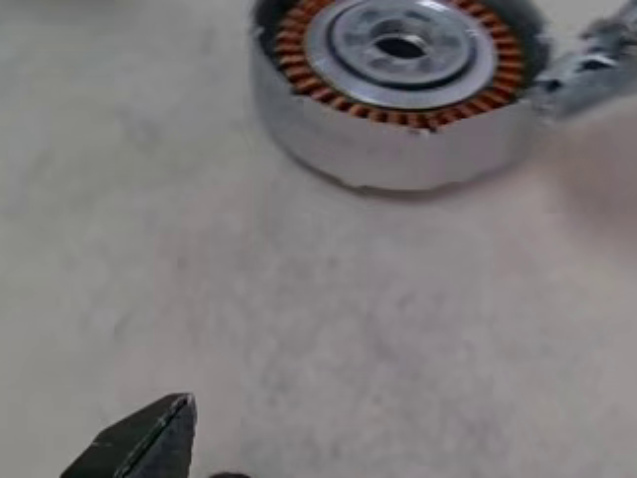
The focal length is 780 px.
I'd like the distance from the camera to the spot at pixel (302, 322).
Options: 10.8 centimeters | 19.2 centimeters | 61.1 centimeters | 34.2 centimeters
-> 19.2 centimeters
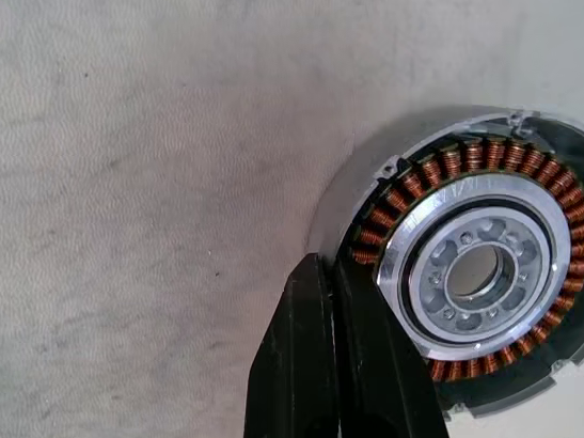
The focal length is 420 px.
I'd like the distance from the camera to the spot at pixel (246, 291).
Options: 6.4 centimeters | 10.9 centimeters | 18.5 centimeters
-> 10.9 centimeters
